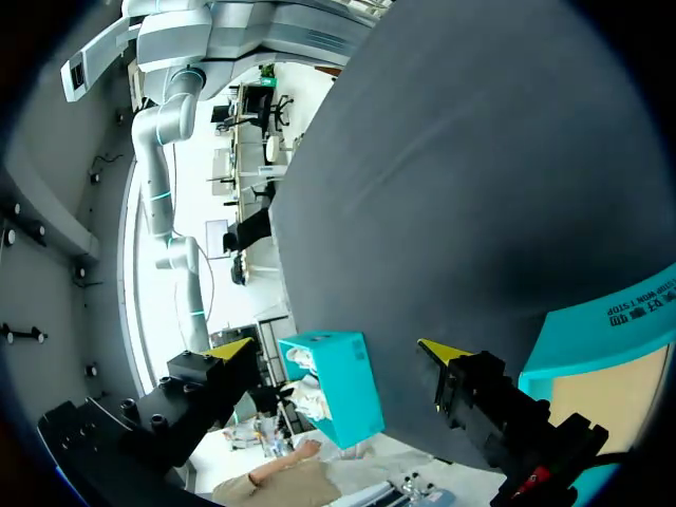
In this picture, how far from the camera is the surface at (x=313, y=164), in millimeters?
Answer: Somewhere near 658mm.
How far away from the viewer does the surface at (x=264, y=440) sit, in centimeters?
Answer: Roughly 239.5cm from the viewpoint.
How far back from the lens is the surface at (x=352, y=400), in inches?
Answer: Roughly 18.2in from the viewpoint.
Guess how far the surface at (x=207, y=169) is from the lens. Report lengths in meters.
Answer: About 3.284m from the camera.
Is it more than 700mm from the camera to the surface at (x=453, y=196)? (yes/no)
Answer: No.
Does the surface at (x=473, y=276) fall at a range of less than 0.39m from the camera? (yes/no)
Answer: Yes.
